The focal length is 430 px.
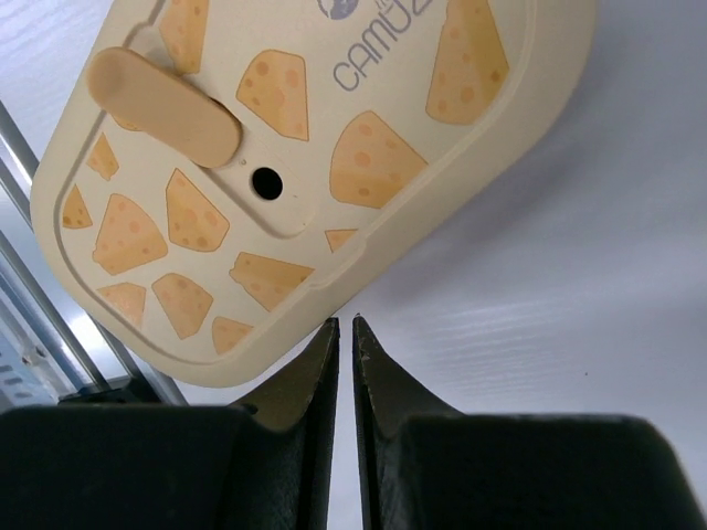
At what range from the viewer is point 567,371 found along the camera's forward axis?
18.0 cm

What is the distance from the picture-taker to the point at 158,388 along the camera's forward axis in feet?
0.817

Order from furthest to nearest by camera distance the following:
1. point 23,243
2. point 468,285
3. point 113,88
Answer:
point 23,243 > point 468,285 > point 113,88

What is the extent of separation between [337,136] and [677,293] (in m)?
0.134

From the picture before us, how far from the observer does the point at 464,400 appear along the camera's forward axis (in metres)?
0.199

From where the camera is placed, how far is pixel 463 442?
0.106ft

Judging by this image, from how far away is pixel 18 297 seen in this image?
0.791 feet

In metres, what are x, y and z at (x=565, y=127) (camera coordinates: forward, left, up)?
(0.141, -0.069, 0.046)

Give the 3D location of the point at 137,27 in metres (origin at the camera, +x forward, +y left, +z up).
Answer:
(0.130, 0.065, 0.073)

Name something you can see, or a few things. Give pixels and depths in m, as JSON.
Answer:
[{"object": "cheese-print lunch box", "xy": [298, 166], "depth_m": 0.133}]

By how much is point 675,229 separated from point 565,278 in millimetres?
38

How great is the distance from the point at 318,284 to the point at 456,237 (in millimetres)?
60

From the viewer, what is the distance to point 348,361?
8.09 inches

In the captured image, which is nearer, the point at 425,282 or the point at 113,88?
the point at 113,88

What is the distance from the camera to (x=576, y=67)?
108mm

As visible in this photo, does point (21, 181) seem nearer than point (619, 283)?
No

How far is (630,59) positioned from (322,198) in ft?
0.334

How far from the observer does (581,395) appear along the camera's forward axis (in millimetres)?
183
